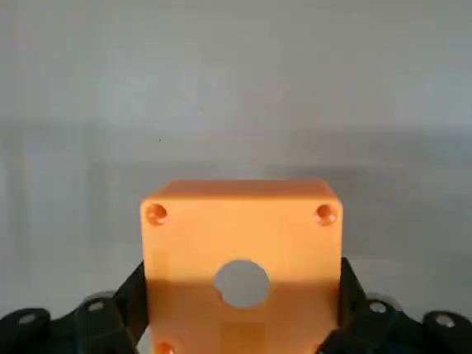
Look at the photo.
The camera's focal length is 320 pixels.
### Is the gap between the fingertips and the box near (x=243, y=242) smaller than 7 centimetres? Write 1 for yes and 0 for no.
1

